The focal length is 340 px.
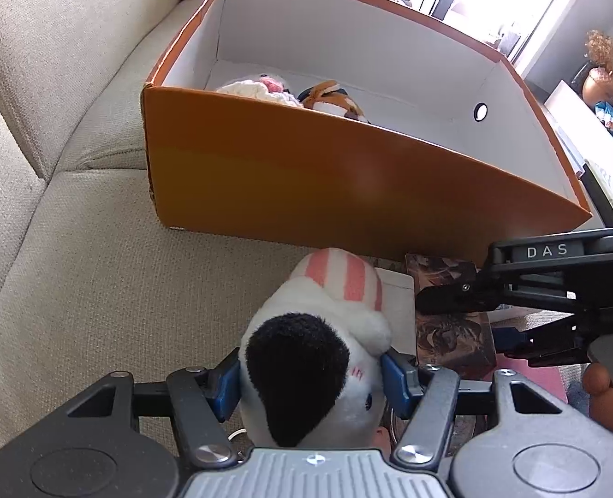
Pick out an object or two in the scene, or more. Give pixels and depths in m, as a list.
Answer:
- plush toy (313, 355): 0.103 m

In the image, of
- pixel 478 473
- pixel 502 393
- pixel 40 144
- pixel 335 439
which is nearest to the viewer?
pixel 478 473

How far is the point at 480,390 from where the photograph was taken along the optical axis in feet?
0.277

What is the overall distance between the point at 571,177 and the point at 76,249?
35.6cm

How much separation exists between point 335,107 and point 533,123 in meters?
0.180

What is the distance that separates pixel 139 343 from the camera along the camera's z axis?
0.175 m

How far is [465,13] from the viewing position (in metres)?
2.131

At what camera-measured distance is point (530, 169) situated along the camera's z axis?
0.785 feet

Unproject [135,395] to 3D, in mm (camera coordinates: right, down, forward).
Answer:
(-50, 41, 84)

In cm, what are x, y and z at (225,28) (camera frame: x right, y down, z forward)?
(-7.1, -19.3, 24.8)

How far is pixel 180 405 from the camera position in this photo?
78 millimetres

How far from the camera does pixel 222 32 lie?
251 mm

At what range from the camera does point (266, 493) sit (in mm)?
47

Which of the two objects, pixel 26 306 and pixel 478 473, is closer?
pixel 478 473

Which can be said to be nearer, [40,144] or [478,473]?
[478,473]

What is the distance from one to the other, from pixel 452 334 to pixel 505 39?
303.8 centimetres

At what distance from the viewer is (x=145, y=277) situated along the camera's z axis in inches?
7.77

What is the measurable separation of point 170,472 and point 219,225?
0.585 feet
